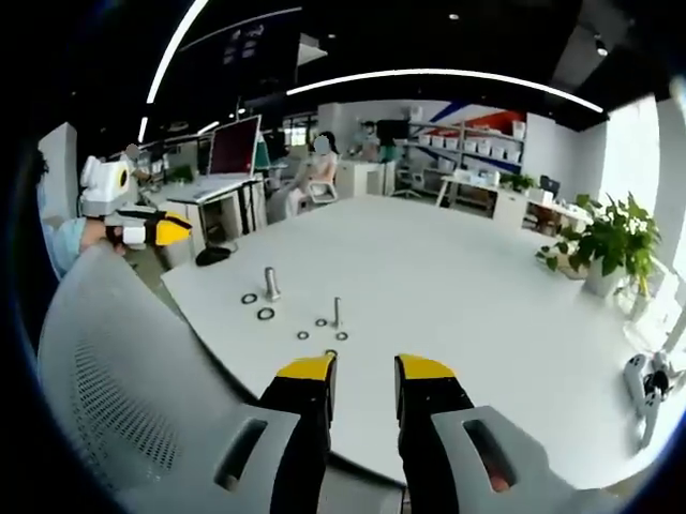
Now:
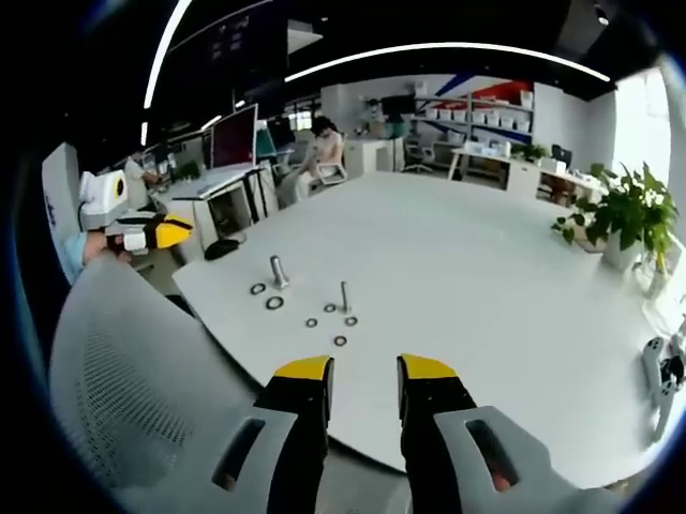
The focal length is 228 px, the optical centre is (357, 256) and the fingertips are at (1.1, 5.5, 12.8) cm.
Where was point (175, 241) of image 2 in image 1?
[173, 240]
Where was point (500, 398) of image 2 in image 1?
[494, 404]
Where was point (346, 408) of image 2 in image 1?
[340, 419]
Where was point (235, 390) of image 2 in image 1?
[226, 400]
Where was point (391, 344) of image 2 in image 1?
[382, 358]
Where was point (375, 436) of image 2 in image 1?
[370, 445]
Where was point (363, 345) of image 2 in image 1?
[355, 359]
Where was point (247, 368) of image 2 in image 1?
[238, 378]
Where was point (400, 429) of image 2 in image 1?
[397, 430]
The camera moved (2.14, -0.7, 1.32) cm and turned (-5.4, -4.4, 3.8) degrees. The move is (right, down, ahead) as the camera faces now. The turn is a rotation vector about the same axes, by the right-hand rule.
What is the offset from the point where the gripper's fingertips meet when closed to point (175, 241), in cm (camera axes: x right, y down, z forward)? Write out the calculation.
Match in image 1: (173, 240)
Lens distortion: too large to triangulate
Depth ≈ 22.0 cm
Right of the camera ≈ -23.0 cm
Down from the camera ≈ -1.9 cm
Offset = (right, down, depth) - fingertips = (-23.0, -1.9, 22.0) - (1.1, 5.5, 12.8) = (-24.1, -7.4, 9.2) cm
Would the fingertips close on that exact spot? no
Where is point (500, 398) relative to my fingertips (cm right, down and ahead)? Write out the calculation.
Match in image 1: (494, 404)
Lens distortion: too large to triangulate
Depth ≈ 20.7 cm
Right of the camera ≈ 18.4 cm
Down from the camera ≈ 18.4 cm
Offset = (right, down, depth) - fingertips = (18.4, 18.4, 20.7) - (1.1, 5.5, 12.8) = (17.3, 12.9, 7.9) cm
Would the fingertips close on that exact spot? no
